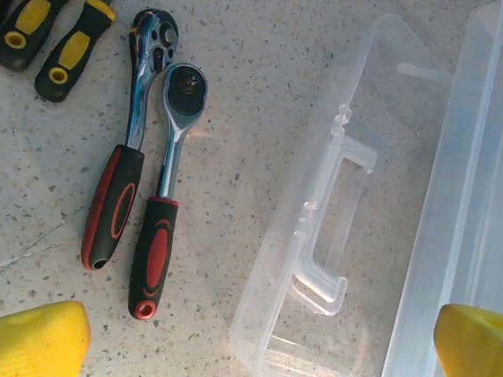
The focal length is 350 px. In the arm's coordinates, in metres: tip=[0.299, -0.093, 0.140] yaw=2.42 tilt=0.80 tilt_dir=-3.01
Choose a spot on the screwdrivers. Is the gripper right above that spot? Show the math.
Screwdrivers: at (31, 20)
Where the gripper would land: (144, 276)
Offset right in the image ≈ -0.058 m
Offset up in the image ≈ 0.125 m
Image right, in the arm's axes = (cos(yaw), sin(yaw)) = (cos(2.42), sin(2.42)) = (-0.751, 0.661)
Image up, in the arm's axes = (-sin(yaw), cos(yaw)) = (-0.661, -0.751)
Move = offset right · image right + offset up · image up = -0.058 · (-0.751, 0.661) + 0.125 · (-0.661, -0.751) = (-0.039, -0.132) m
New position = tip + move = (0.299, -0.093) + (-0.039, -0.132) = (0.260, -0.225) m
Length of the move = √((-0.039)² + (-0.132)²) = 0.138 m
Lined up (within 0.02 m)? 0.138 ≥ 0.02, so no
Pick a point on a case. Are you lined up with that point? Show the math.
Case: at (372, 231)
Where the gripper would land: (144, 276)
Offset right in the image ≈ 0.201 m
Offset up in the image ≈ 0.023 m
Image right, in the arm's axes = (cos(yaw), sin(yaw)) = (cos(2.42), sin(2.42)) = (-0.751, 0.661)
Image up, in the arm's axes = (-sin(yaw), cos(yaw)) = (-0.661, -0.751)
Move = offset right · image right + offset up · image up = 0.201 · (-0.751, 0.661) + 0.023 · (-0.661, -0.751) = (-0.166, 0.116) m
New position = tip + move = (0.299, -0.093) + (-0.166, 0.116) = (0.133, 0.023) m
Length of the move = √((-0.166)² + 0.116²) = 0.203 m
Lined up (within 0.02 m)? 0.203 ≥ 0.02, so no
